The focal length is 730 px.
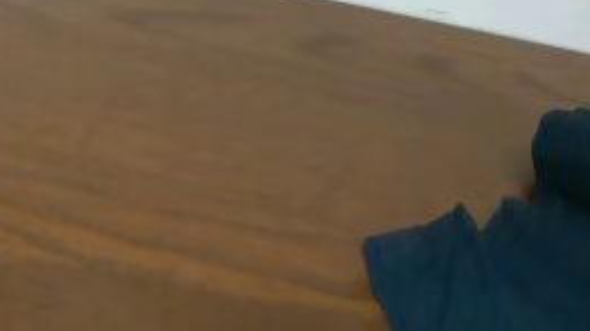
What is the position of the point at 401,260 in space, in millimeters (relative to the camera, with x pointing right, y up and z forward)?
(52, -46, 358)

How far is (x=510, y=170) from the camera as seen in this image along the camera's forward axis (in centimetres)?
45.9

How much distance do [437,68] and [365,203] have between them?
0.607 feet

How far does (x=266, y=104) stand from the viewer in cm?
46.6

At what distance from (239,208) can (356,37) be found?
23.4 cm

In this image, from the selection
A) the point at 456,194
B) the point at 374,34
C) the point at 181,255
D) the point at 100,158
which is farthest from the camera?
the point at 374,34

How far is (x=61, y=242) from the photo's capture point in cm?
33.7

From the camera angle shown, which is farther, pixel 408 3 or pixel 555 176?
pixel 408 3

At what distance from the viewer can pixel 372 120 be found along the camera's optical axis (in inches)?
18.72

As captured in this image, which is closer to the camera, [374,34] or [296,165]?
[296,165]

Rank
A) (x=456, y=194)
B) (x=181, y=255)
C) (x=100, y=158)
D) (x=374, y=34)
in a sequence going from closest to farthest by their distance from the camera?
1. (x=181, y=255)
2. (x=100, y=158)
3. (x=456, y=194)
4. (x=374, y=34)

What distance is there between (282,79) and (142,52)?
0.096 meters

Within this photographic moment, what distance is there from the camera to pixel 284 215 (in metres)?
0.382

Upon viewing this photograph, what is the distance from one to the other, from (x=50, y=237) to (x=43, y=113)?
0.102m

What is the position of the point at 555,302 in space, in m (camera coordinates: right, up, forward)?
(0.122, -0.064, 0.350)

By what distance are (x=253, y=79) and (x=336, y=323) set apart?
0.207 metres

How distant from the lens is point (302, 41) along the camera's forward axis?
1.788 feet

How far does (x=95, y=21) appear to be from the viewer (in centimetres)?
50.8

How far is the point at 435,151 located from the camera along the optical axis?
45.7 cm

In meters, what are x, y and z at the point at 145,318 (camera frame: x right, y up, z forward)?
(-0.064, -0.065, 0.312)

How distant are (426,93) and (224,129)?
160 mm

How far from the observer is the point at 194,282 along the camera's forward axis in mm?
334

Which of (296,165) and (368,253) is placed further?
(296,165)
